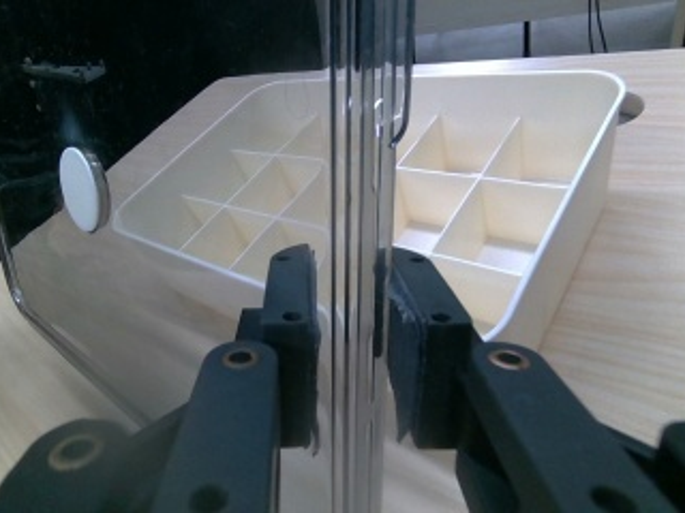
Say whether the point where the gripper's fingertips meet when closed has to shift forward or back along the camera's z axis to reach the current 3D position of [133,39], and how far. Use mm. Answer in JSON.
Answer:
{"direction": "forward", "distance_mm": 50}

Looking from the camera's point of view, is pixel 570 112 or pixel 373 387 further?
pixel 570 112

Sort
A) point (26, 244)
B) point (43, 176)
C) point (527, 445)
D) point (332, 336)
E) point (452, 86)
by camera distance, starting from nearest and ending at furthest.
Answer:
point (527, 445)
point (332, 336)
point (43, 176)
point (26, 244)
point (452, 86)

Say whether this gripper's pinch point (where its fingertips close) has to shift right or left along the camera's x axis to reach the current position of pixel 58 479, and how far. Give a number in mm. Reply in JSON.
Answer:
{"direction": "left", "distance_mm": 32}

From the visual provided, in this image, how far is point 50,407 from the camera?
0.324 meters

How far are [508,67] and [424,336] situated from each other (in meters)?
0.438

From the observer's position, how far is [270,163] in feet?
0.395

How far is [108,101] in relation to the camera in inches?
7.17

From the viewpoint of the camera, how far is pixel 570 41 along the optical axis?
1.675 metres

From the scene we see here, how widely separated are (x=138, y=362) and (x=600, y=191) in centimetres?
26.3

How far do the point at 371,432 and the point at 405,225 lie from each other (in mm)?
250

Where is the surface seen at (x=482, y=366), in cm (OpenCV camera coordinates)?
(2.1, 1.7, 7.2)

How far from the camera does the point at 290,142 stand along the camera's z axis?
0.353 ft

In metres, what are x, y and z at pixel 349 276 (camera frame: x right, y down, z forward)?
(0.001, 0.004, 0.082)

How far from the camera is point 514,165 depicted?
315 millimetres

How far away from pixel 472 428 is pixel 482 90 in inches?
10.99

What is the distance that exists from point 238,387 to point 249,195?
8.4cm

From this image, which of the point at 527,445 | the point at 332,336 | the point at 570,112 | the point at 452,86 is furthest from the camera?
the point at 452,86

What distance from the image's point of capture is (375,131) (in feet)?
0.249

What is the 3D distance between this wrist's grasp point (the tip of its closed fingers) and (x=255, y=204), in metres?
0.042

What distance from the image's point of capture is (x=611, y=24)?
5.095ft

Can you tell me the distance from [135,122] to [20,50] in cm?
9.9

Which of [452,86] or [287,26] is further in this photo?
[452,86]

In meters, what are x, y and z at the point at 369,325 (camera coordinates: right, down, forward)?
(0.005, 0.013, 0.085)

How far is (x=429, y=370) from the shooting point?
7.8cm

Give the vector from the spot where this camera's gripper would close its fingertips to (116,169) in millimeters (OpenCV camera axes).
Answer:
(-97, -46, 79)
